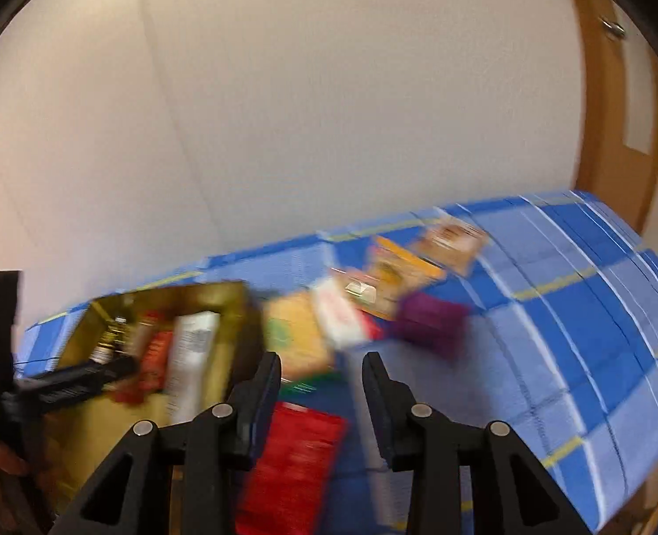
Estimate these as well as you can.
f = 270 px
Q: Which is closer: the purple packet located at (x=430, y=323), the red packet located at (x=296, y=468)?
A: red packet
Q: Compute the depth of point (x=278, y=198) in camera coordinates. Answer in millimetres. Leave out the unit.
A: 377
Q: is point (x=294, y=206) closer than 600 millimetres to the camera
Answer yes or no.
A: Yes
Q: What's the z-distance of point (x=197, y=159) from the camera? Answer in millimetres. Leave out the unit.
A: 318
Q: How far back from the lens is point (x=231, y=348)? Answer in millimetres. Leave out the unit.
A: 191
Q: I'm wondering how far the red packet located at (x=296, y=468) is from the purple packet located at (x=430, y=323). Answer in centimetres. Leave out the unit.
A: 14.2
